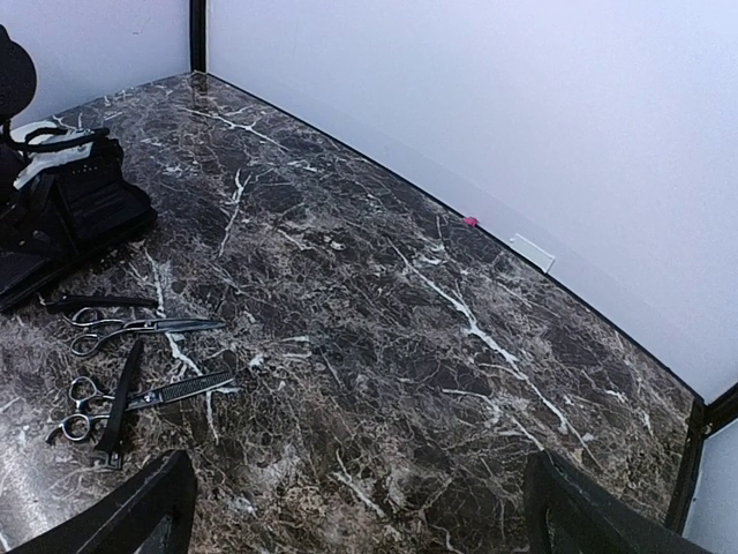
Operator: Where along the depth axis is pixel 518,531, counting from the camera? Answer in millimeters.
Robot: Somewhere near 243 mm.
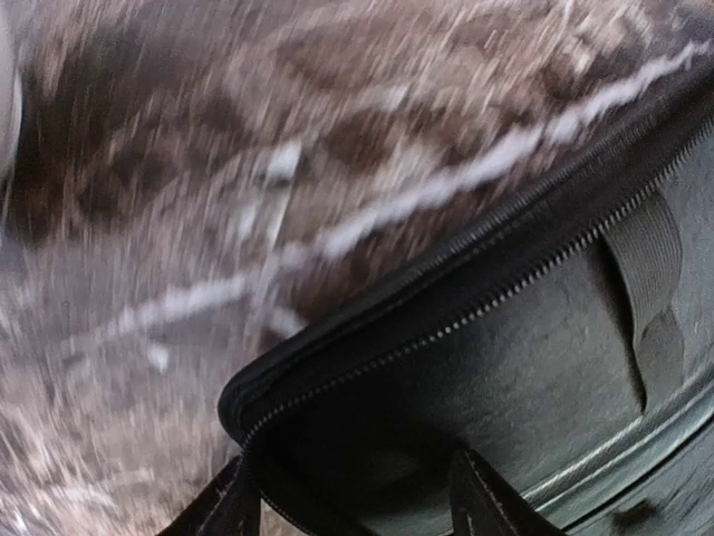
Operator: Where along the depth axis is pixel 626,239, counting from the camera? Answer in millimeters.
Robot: Somewhere near 78 mm.
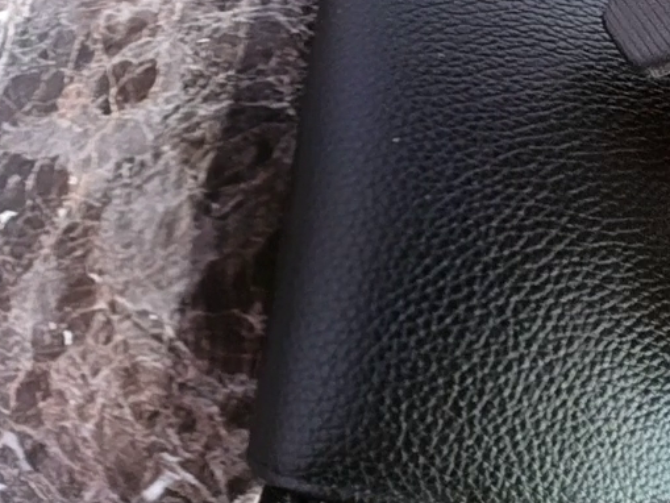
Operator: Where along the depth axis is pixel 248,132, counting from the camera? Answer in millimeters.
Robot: Somewhere near 115 mm.
